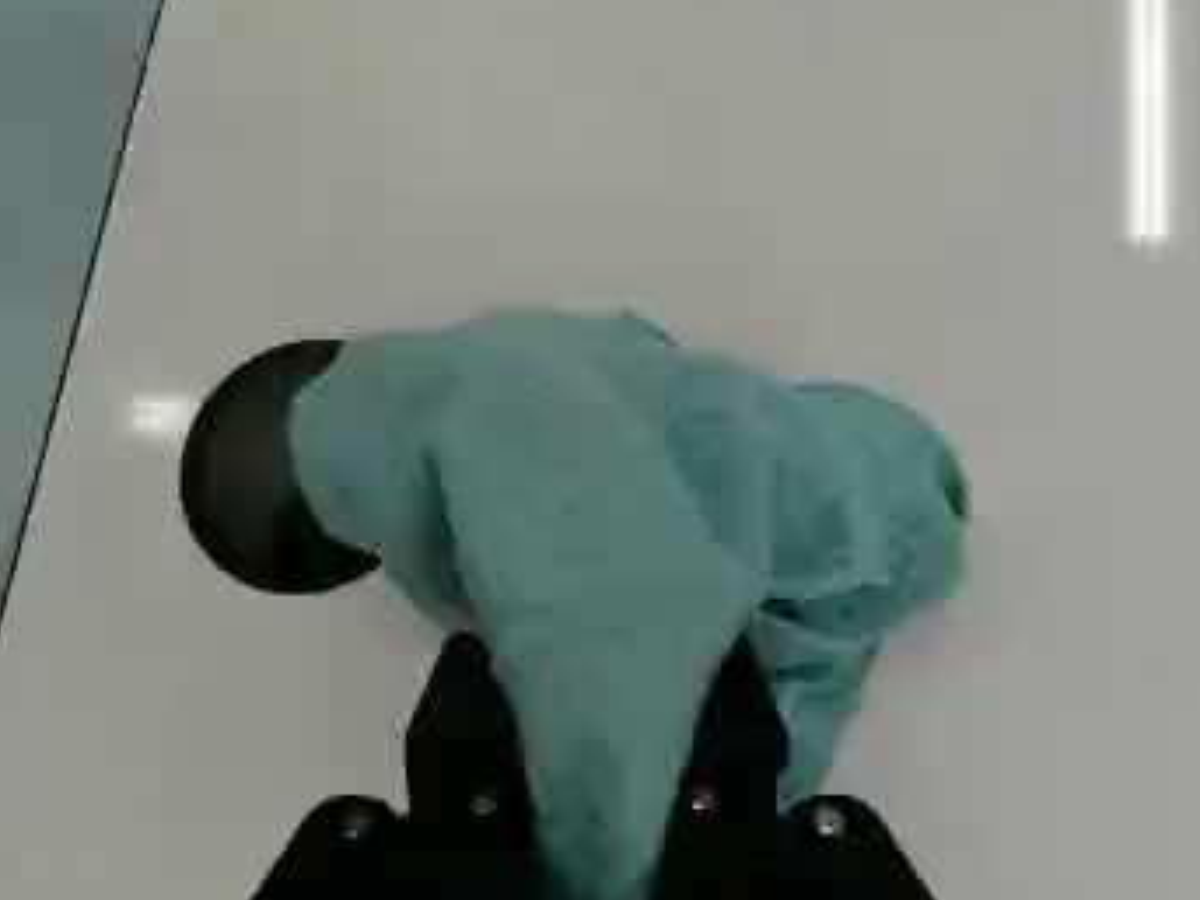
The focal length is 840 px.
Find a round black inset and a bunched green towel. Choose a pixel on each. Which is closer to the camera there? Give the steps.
Round black inset: at (257, 474), depth ≈ 27.0 cm
Bunched green towel: at (641, 450), depth ≈ 15.1 cm
Depths: 15.1 < 27.0
Closer to the camera: bunched green towel
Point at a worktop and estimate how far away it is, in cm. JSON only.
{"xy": [834, 47], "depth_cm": 31.2}
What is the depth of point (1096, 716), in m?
0.25
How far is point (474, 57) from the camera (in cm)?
31.9
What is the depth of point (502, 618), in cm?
13.4
